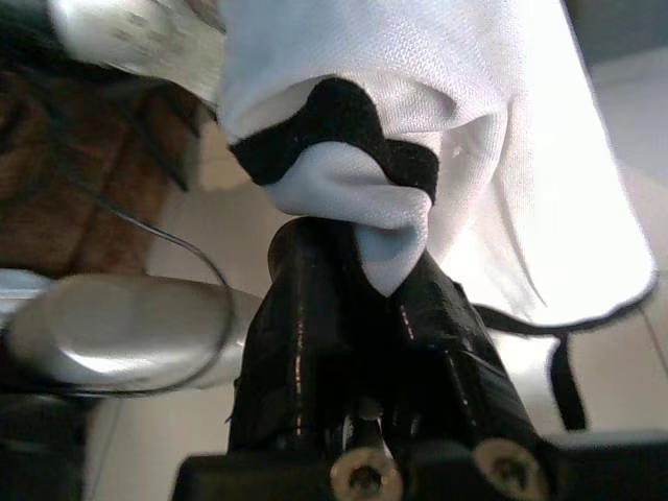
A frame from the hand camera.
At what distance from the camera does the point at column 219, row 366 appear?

Close to 34.2cm.

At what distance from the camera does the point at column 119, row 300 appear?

Close to 31.0cm.

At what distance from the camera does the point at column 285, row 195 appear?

Close to 7.1cm.

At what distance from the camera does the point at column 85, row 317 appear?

Close to 29.4cm.

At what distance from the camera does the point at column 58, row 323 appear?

Close to 28.8cm.

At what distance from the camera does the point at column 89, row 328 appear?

Close to 29.2cm.

